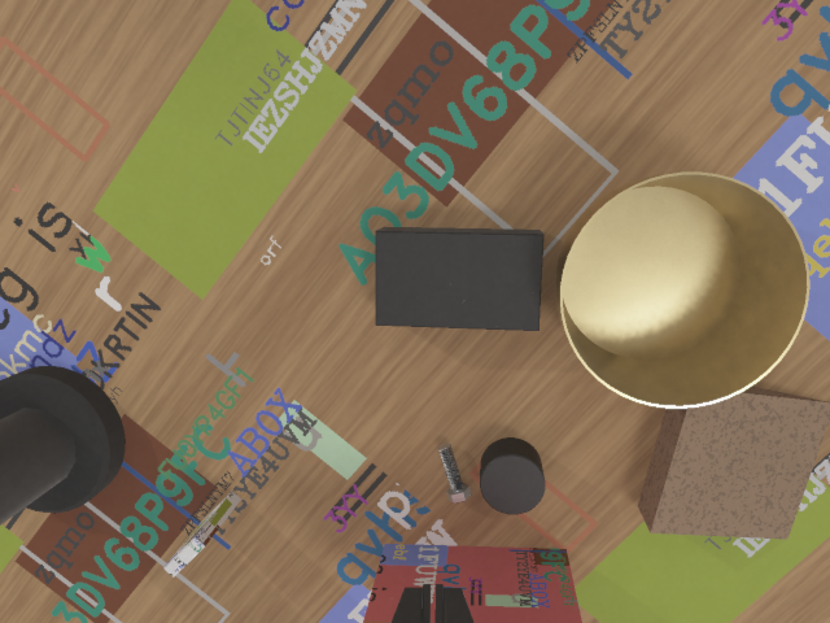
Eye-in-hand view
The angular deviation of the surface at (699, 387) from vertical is 2 deg.
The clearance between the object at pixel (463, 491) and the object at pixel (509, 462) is 8 mm.
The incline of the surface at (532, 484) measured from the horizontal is 0 deg.
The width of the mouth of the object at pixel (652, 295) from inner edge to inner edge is 104 mm.
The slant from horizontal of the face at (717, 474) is 19 deg.
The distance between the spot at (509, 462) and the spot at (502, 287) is 98 mm.
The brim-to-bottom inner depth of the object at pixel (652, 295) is 59 mm.
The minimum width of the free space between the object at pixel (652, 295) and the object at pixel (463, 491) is 96 mm.
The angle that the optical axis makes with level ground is 77 deg.
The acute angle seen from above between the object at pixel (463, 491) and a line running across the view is 73 deg.
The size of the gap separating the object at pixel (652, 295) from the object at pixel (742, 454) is 5 mm.
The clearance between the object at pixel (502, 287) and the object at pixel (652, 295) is 7 mm.
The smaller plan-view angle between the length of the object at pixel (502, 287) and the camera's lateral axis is 1 deg.
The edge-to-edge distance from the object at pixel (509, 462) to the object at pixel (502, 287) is 71 mm.
